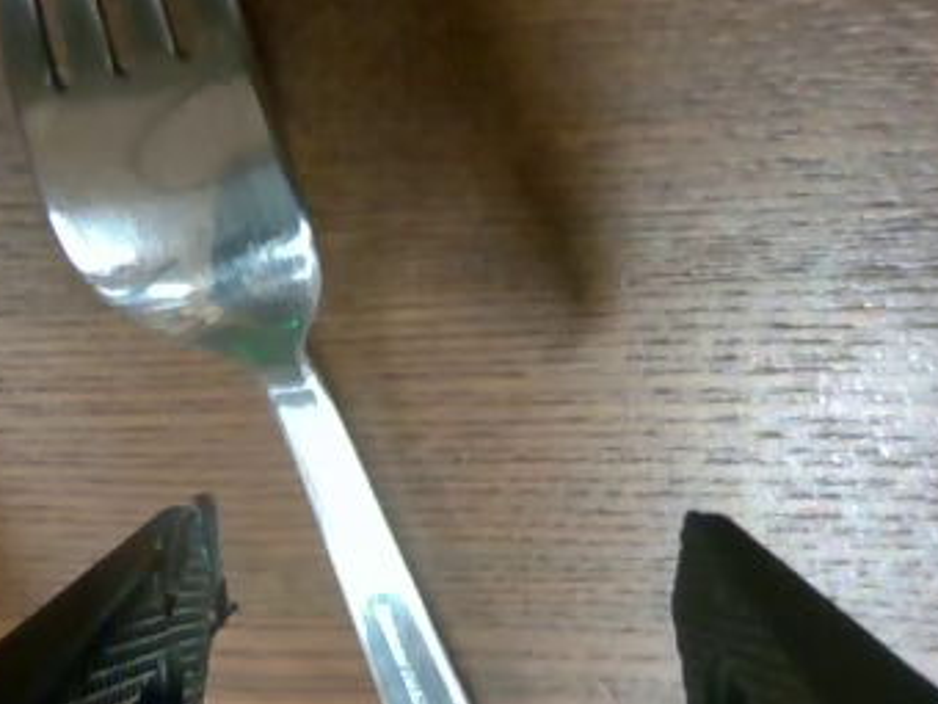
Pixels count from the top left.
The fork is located 4.6 cm from the end effector's fingertips.
